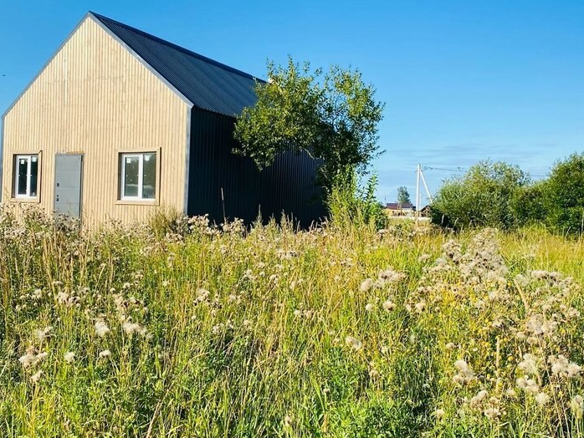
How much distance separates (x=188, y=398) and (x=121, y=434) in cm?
60

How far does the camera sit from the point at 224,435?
2.30 m

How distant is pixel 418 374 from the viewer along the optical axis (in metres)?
2.86

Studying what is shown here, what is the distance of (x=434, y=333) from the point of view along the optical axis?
3.55 m

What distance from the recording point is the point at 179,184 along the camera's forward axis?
47.2 feet

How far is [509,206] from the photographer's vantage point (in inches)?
633

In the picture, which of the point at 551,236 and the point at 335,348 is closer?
the point at 335,348

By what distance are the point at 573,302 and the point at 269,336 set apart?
2.53m

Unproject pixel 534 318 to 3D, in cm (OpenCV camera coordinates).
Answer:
(116, 48, 266)

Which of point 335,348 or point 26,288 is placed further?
point 26,288

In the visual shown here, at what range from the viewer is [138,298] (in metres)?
3.99

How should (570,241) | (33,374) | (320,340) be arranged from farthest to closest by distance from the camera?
1. (570,241)
2. (320,340)
3. (33,374)

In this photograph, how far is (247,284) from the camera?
4.77m

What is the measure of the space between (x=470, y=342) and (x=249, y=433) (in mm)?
1311

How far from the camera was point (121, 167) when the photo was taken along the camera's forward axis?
1558cm

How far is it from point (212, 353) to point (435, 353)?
1.31 metres

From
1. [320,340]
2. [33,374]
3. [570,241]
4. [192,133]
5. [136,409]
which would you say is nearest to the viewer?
[136,409]

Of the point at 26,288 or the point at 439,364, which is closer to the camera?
the point at 439,364

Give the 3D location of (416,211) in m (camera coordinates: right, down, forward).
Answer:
(1.95, -0.13, 8.57)

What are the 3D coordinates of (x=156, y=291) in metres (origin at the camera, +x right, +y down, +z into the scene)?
(-1.20, 0.64, 4.67)

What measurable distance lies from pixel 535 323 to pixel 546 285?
3.02 ft

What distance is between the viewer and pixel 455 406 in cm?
251

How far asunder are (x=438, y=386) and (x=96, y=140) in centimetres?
1509
